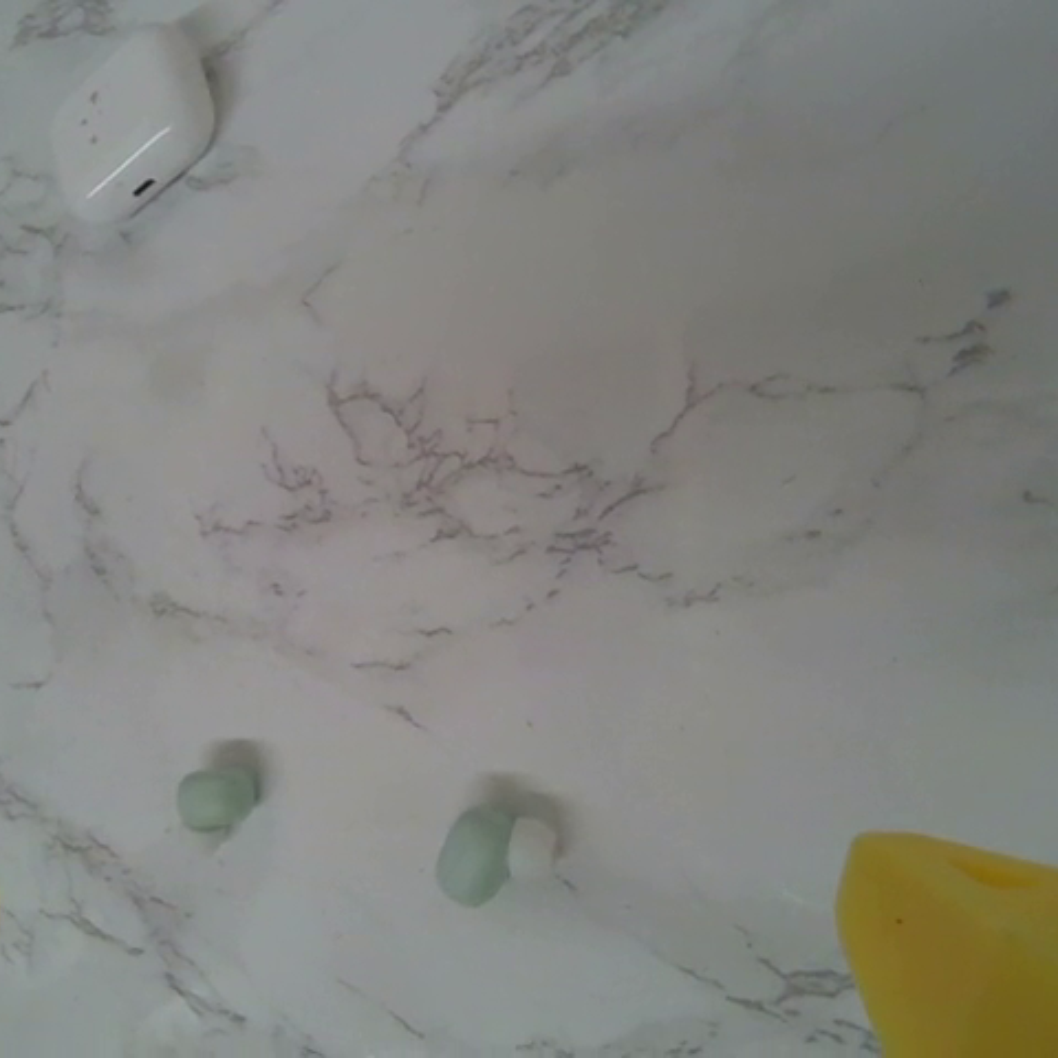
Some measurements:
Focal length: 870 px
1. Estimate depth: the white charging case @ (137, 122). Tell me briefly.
The range from the camera to the white charging case @ (137, 122) is 24.9 centimetres.
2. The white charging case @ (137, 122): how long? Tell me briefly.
Tip to tip, the white charging case @ (137, 122) measures about 5.7 centimetres.
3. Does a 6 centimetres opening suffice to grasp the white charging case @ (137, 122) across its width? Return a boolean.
true
